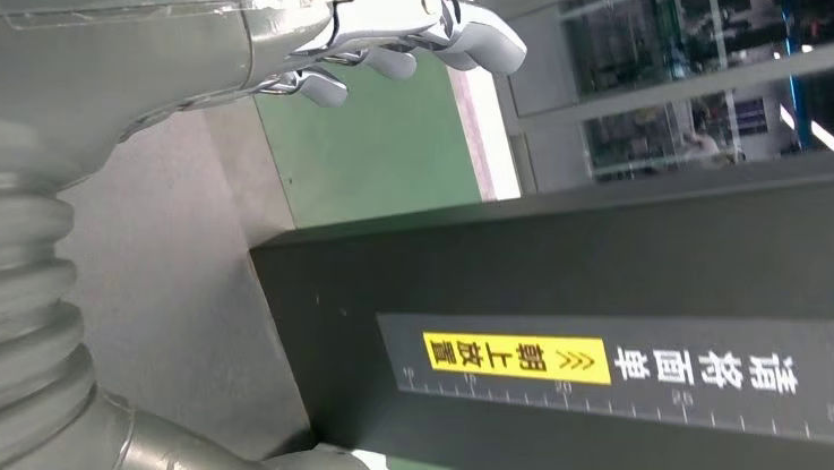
Question: The yellow label — depth (cm)?
Answer: 22.3 cm

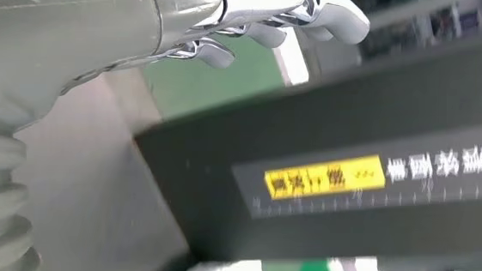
Question: The yellow label — depth (cm)?
Answer: 27.1 cm

